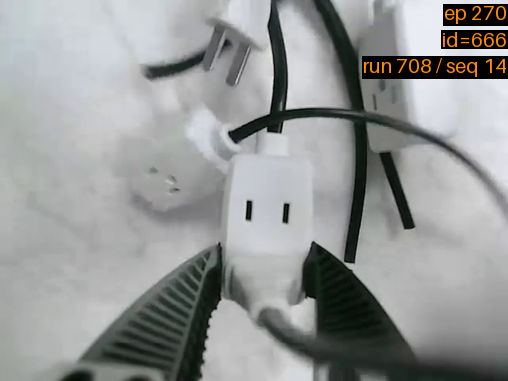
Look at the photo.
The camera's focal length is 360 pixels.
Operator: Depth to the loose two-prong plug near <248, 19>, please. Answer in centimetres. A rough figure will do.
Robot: 12
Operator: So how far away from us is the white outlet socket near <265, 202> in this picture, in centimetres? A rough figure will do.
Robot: 11
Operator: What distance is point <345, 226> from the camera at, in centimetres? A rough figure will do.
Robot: 17
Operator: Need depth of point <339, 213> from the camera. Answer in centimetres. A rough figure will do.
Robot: 17
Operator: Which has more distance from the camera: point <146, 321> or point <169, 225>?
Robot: point <169, 225>
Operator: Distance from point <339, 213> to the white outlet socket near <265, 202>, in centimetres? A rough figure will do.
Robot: 7
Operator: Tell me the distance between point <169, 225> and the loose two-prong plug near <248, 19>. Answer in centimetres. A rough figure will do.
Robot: 10
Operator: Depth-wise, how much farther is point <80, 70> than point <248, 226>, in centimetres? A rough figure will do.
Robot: 6
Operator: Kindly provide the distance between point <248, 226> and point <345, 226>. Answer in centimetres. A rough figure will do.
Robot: 8
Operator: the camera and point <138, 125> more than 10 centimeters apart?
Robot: yep
